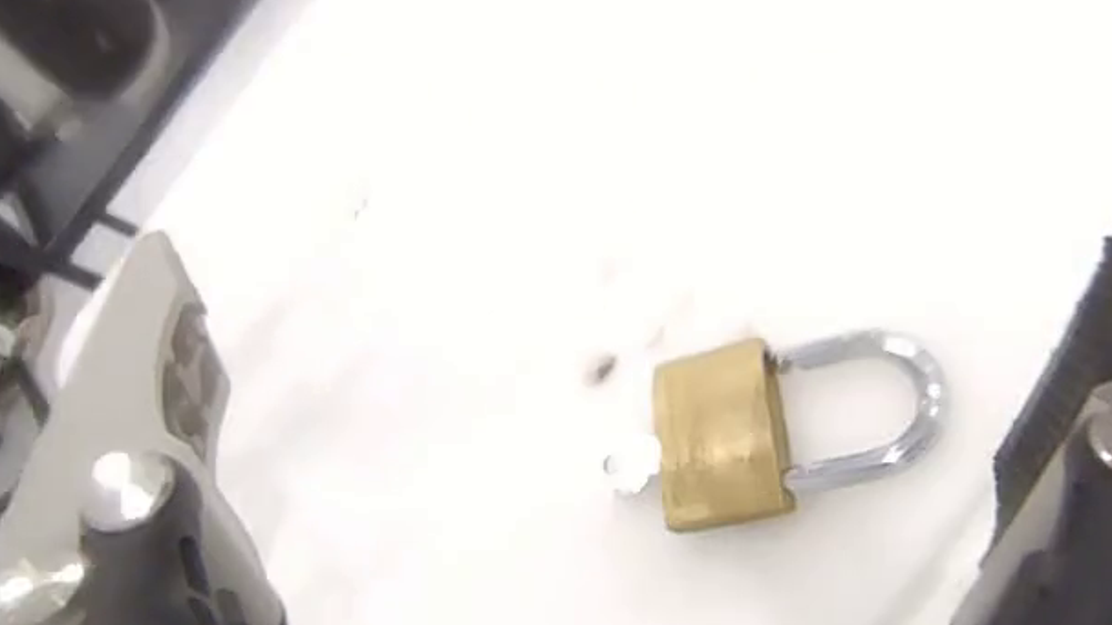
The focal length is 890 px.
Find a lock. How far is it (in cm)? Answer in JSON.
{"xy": [723, 452], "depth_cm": 21.7}
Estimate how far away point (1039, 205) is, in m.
0.220
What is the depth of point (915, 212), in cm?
23.7
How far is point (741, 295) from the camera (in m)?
0.253
